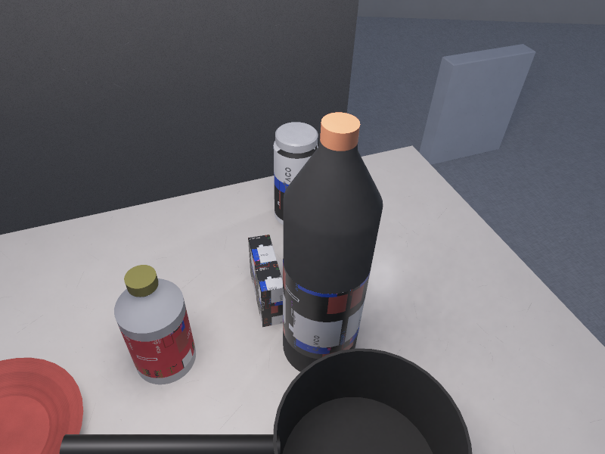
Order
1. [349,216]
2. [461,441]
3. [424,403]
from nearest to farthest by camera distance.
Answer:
[349,216] < [461,441] < [424,403]

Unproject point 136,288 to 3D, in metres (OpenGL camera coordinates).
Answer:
(-0.157, -0.058, -0.450)

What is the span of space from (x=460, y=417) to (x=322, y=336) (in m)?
0.149

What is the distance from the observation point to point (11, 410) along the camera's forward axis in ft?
1.668

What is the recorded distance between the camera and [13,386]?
52.3cm

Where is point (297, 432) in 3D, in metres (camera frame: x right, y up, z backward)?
(-0.005, -0.216, -0.501)

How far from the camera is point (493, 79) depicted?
75.35 inches

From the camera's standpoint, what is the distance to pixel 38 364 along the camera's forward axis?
532mm

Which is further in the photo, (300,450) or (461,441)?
(300,450)

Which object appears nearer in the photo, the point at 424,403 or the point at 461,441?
the point at 461,441

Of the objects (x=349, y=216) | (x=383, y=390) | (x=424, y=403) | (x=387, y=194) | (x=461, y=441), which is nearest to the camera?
(x=349, y=216)

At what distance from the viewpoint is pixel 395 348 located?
1.907ft

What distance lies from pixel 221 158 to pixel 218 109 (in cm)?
12.8

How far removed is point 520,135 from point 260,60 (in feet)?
5.773

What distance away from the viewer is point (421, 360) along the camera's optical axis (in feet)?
1.872

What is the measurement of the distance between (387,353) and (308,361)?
10.2cm

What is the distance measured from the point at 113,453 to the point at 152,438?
30mm

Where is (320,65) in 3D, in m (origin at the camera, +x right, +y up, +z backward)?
(0.039, 0.354, -1.045)

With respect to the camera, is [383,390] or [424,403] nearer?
[424,403]

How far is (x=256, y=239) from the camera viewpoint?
606 mm

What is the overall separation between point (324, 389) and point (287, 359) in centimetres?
7.4

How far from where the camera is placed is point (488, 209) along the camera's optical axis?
6.299ft

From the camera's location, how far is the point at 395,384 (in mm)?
493
